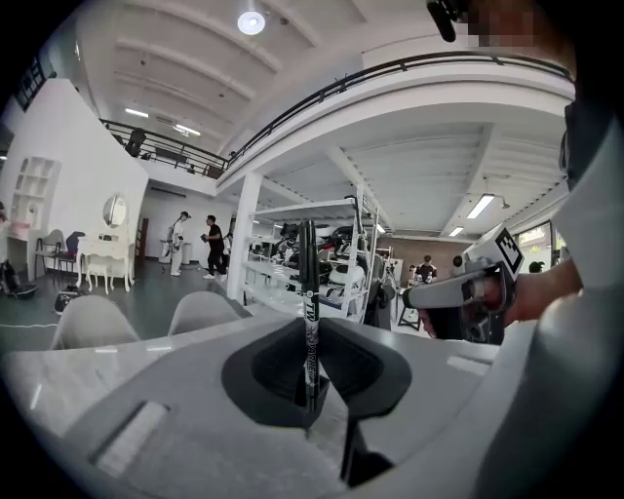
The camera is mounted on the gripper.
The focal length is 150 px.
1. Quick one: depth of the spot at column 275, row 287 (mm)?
It's roughly 2705 millimeters from the lens.
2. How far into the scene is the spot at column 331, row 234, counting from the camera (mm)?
The depth is 1466 millimeters.
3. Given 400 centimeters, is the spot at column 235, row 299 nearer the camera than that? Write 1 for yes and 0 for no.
1
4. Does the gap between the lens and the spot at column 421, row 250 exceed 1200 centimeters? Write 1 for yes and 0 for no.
0
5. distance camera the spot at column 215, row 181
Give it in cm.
Estimated at 402.9 centimeters.
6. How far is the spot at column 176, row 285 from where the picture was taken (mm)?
It's about 2503 millimeters away.
